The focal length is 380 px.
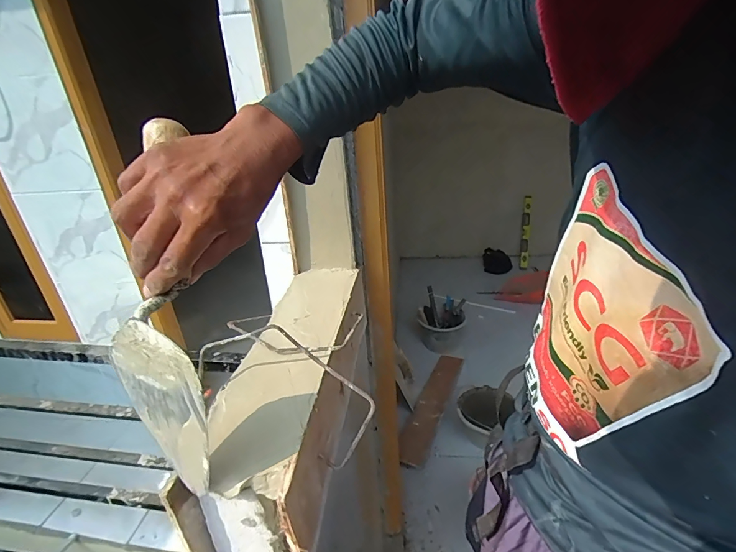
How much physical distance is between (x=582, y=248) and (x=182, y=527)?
415 mm

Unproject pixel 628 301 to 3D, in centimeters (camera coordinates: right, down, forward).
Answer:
(14.4, 1.4, 21.1)

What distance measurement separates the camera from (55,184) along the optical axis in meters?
1.49

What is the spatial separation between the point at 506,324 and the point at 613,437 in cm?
208.2

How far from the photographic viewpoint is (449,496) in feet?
4.31

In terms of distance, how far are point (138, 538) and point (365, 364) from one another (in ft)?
4.25

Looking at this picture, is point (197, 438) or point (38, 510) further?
point (38, 510)

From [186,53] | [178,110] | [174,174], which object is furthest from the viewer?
[178,110]

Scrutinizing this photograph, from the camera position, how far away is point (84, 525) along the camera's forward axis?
1.49 m

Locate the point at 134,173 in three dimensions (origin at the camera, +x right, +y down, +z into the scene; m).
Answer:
(-0.175, -0.077, 0.285)

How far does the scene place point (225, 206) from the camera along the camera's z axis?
0.28m

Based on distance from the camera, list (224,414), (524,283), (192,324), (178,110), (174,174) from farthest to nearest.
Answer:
1. (524,283)
2. (178,110)
3. (192,324)
4. (224,414)
5. (174,174)

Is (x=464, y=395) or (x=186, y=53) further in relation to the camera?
(x=464, y=395)

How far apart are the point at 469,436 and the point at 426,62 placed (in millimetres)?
1445

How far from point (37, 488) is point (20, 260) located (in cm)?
100.2

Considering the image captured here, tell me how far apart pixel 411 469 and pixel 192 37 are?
1.49 meters

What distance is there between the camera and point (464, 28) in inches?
12.74

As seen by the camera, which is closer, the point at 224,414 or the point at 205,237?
the point at 205,237

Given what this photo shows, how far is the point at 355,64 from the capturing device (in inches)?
13.86

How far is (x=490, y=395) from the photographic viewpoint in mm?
1592

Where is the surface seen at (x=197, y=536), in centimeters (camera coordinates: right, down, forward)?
(-16.6, 25.3, 37.0)

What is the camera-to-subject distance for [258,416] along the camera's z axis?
40.2cm

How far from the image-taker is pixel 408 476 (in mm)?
1419
